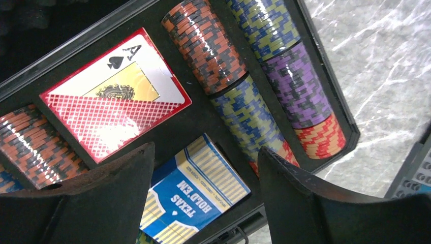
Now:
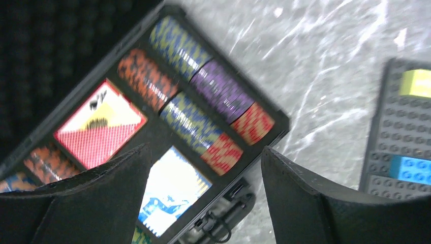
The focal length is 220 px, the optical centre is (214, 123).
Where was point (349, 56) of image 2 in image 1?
[421, 71]
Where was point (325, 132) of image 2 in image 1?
[367, 149]
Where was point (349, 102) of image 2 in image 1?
[401, 122]
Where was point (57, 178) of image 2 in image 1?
[40, 161]
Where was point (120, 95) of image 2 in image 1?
[161, 57]
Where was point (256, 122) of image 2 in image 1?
[332, 136]
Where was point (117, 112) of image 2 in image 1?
[150, 82]
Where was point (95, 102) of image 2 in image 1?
[119, 59]
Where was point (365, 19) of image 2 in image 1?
out of view
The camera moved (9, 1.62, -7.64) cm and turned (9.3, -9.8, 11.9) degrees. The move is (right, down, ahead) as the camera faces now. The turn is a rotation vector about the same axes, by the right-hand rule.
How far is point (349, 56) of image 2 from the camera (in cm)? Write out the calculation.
Match in image 1: (421, 71)
Lens distortion: small
With the camera's turn undone = (421, 71) rotated by (-9.3, 9.8, -11.9) degrees = (478, 49)
Parallax in x = 478 - 349 = 129 px
Pixels from centre = 478 - 214 = 264 px
Depth = (focal length · move right - pixels from centre · move ahead) / parallax = (220 · 9 - 264 · (-7.64)) / 129 = (1980 - (-2016.96)) / 129 = 3996.96 / 129 = 31.0 cm
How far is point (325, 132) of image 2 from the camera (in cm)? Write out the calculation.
Match in image 1: (367, 149)
Lens distortion: small
With the camera's turn undone = (367, 149) rotated by (-9.3, 9.8, -11.9) degrees = (442, 150)
Parallax in x = 442 - 325 = 117 px
Pixels from centre = 442 - 214 = 228 px
Depth = (focal length · move right - pixels from centre · move ahead) / parallax = (220 · 9 - 228 · (-7.64)) / 117 = (1980 - (-1741.92)) / 117 = 3721.92 / 117 = 31.8 cm
